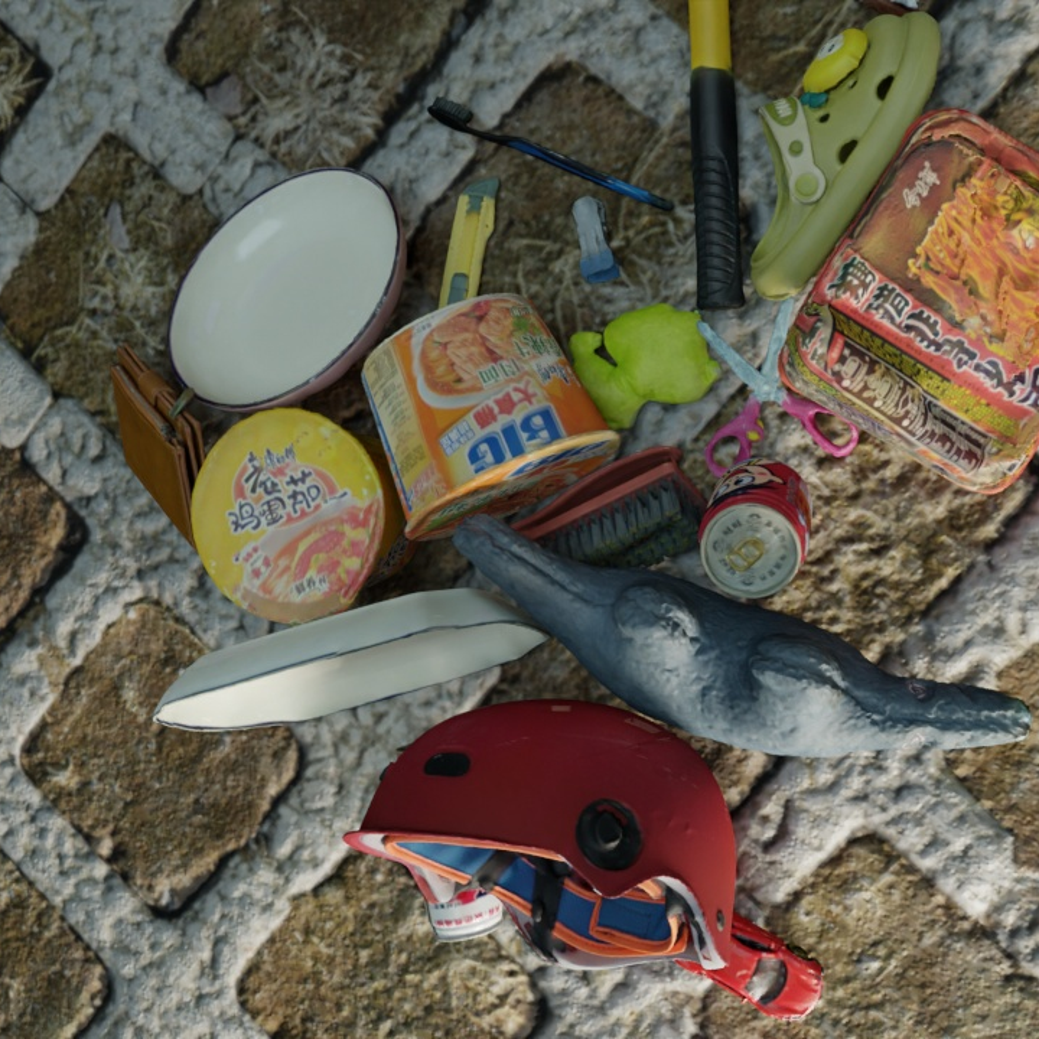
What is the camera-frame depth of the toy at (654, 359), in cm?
87.6
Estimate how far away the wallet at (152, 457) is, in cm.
91.6
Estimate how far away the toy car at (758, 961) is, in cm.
87.6
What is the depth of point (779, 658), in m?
0.771
